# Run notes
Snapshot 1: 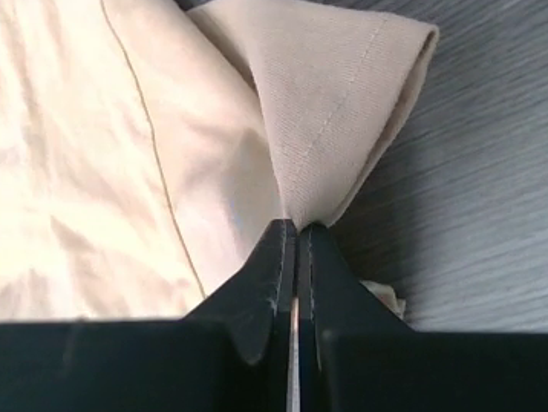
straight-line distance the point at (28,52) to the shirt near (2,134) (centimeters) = 4.9
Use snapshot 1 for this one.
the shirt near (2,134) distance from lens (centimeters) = 30.5
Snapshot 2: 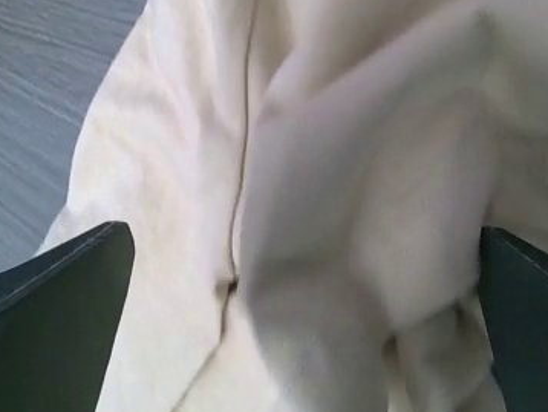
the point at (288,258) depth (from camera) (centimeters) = 14.8
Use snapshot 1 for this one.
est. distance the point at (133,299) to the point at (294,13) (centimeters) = 18.6
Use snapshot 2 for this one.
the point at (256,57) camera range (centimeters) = 17.1
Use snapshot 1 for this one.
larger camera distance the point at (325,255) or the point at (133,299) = point at (133,299)
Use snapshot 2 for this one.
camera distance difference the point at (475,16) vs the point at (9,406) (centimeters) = 3.4
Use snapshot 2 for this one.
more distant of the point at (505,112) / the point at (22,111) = point at (22,111)
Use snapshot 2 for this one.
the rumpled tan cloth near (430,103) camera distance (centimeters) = 13.6
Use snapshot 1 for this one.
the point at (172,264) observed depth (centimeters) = 28.9
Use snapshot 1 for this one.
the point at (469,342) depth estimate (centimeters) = 3.4
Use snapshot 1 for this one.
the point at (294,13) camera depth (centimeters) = 18.3
